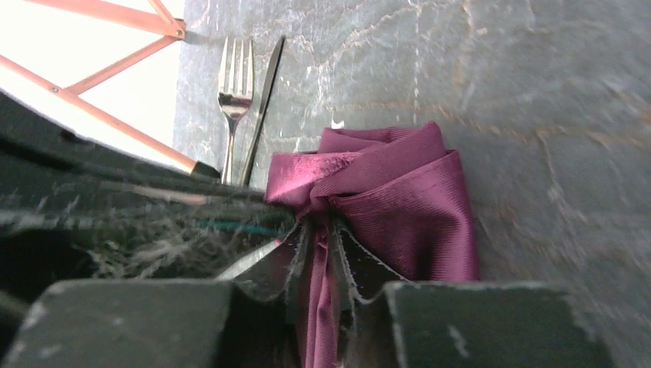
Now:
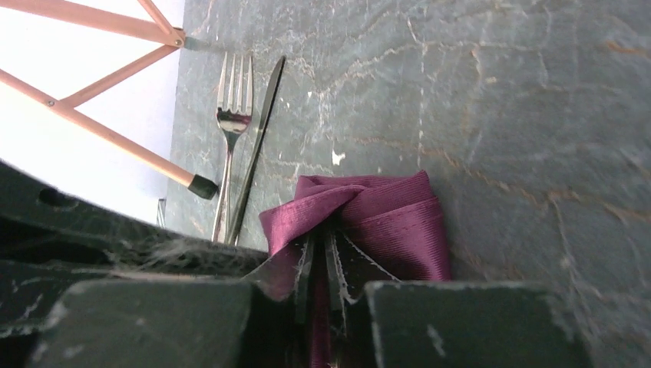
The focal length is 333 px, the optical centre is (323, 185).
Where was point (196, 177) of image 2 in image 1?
[198, 164]
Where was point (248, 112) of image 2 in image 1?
[248, 95]
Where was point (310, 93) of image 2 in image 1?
[309, 68]
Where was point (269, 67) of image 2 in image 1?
[268, 49]
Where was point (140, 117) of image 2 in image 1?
[141, 112]
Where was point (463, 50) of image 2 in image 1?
[455, 6]
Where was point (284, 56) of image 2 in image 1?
[283, 36]
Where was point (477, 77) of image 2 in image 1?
[468, 30]
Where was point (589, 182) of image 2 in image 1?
[574, 114]
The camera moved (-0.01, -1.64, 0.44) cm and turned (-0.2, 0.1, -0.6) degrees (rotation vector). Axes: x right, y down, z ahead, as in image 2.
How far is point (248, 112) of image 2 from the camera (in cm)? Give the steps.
Match in image 1: (248, 95)
Lens distortion: small
With the camera's turn undone = (248, 95) rotated by (0.2, -0.1, 0.6) degrees = (248, 93)
Disparity in y = 93 - 112 = -19 px
Pixels from centre = 93 - 185 = -92 px
Depth = (focal length * move down - pixels from centre * move ahead) / disparity = (333 * (-1.64) - (-92) * 0.44) / (-19) = (-546.12 - (-40.48)) / (-19) = -505.64 / (-19) = 26.6 cm
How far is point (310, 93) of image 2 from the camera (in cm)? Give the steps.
Match in image 1: (309, 68)
Lens distortion: small
With the camera's turn undone = (309, 68) rotated by (0.2, -0.1, 0.6) degrees = (310, 67)
Disparity in y = 67 - 93 = -26 px
Pixels from centre = 67 - 185 = -118 px
Depth = (focal length * move down - pixels from centre * move ahead) / disparity = (333 * (-1.64) - (-118) * 0.44) / (-26) = (-546.12 - (-51.92)) / (-26) = -494.2 / (-26) = 19.0 cm
